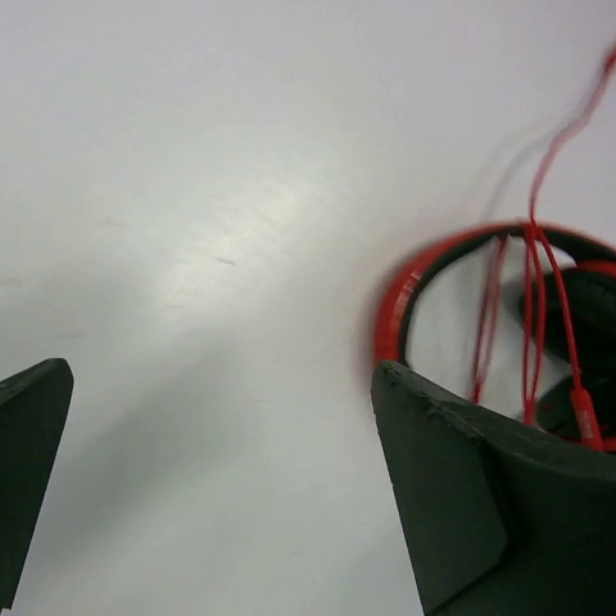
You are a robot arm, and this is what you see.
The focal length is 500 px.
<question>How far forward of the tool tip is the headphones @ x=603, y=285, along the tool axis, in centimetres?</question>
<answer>I'd say 12.4 cm.</answer>
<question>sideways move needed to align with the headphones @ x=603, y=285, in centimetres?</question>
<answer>23.0 cm right, roughly.</answer>
